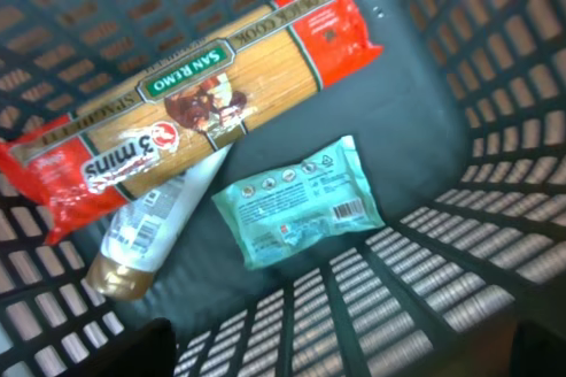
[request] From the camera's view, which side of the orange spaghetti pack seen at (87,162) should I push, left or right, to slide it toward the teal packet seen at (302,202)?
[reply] Left.
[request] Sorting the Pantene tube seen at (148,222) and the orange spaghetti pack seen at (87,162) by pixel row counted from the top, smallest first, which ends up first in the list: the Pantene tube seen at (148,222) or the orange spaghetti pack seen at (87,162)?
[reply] The orange spaghetti pack.
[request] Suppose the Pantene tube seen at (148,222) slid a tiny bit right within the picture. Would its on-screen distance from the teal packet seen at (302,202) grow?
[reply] No.
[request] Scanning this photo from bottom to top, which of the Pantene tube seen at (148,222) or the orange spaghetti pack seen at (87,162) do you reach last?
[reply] The orange spaghetti pack.
